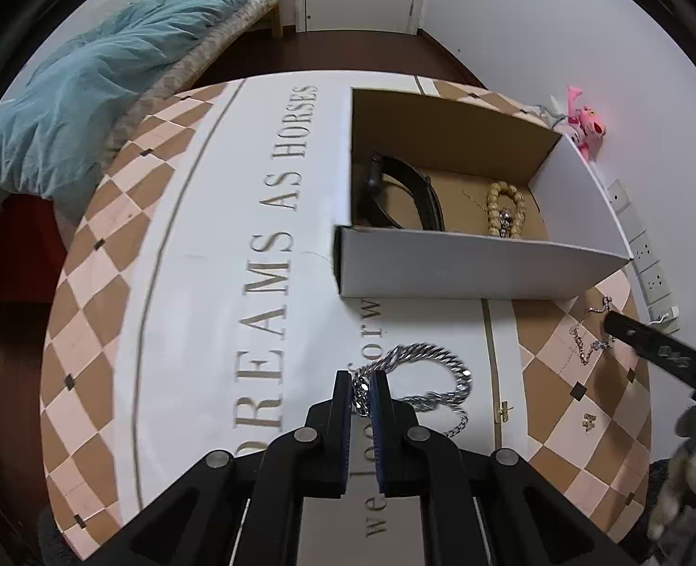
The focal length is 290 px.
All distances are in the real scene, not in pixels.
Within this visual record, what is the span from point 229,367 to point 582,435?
0.243 metres

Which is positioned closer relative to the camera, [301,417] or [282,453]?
[282,453]

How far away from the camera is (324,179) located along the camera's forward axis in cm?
20.9

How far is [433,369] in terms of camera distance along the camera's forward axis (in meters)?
0.152

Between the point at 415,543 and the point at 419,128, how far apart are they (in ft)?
0.882

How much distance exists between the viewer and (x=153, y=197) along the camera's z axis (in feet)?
0.664

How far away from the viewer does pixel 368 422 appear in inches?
5.49

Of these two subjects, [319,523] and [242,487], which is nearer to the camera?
[242,487]

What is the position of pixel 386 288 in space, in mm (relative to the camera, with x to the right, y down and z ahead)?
(21, 3, 154)

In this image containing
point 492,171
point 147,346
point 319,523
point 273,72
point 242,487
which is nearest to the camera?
point 242,487

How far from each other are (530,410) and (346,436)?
13.3 centimetres

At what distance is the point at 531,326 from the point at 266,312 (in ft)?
0.569

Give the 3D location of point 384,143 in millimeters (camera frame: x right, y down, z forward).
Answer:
(26, -105, 196)

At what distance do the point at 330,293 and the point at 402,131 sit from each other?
12.8 centimetres

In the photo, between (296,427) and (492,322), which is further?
(492,322)

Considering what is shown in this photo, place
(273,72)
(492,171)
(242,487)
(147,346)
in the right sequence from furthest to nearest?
(273,72) > (492,171) > (147,346) > (242,487)

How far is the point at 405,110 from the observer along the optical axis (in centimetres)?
16.9

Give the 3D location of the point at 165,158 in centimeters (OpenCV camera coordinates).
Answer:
(-18.4, -12.9, 22.5)

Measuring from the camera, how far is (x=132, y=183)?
0.695ft

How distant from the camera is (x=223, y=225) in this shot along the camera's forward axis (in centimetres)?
18.9

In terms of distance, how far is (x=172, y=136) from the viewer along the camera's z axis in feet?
0.795

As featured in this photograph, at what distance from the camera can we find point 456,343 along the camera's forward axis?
159 mm

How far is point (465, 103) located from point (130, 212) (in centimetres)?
28.3
